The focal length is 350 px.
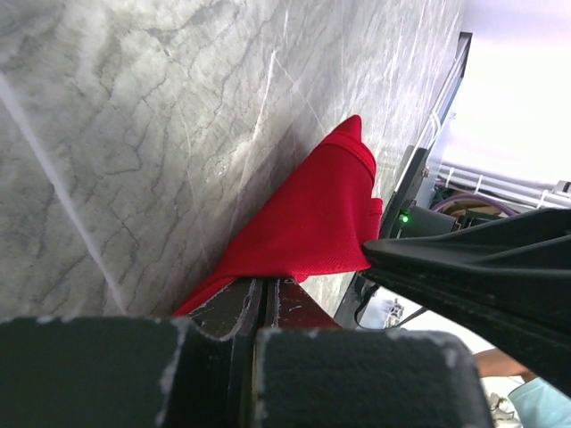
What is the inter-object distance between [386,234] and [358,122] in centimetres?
25.4

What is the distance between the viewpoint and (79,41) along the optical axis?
0.069 meters

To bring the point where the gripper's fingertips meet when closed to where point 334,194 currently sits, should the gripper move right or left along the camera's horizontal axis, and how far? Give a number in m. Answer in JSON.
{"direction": "right", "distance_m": 0.024}

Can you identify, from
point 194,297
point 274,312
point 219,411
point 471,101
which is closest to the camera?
point 219,411

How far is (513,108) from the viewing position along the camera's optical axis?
0.539 metres

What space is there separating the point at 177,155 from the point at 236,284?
0.135 ft

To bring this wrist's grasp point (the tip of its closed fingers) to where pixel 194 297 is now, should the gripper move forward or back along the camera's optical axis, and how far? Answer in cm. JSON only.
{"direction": "back", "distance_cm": 2.8}

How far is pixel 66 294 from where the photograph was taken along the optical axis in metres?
0.085

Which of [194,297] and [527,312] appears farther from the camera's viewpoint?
[194,297]

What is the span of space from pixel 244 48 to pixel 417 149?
0.358 m

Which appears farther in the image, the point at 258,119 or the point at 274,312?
the point at 258,119

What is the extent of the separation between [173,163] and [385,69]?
183 mm

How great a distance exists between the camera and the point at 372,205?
0.453 ft

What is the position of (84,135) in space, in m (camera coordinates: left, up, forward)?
(0.044, 0.018, 0.076)

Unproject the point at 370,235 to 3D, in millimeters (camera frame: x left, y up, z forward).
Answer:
(-33, -7, 133)

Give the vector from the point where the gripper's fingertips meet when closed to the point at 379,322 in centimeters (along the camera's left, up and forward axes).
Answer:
(-19.8, -19.6, 55.2)

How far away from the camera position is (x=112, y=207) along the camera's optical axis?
0.289ft

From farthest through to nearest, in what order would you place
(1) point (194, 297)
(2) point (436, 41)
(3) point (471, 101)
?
(3) point (471, 101)
(2) point (436, 41)
(1) point (194, 297)

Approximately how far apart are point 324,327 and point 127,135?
2.55 inches

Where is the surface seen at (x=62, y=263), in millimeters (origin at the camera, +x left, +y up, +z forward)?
(52, -11, 81)

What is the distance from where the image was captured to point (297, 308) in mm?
84

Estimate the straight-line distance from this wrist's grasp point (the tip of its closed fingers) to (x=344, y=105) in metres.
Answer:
0.098

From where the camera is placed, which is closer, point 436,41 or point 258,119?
point 258,119

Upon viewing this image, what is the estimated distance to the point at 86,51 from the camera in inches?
2.78

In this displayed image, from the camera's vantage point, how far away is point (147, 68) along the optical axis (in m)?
0.083

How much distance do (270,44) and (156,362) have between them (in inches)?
4.52

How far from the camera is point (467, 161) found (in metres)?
0.692
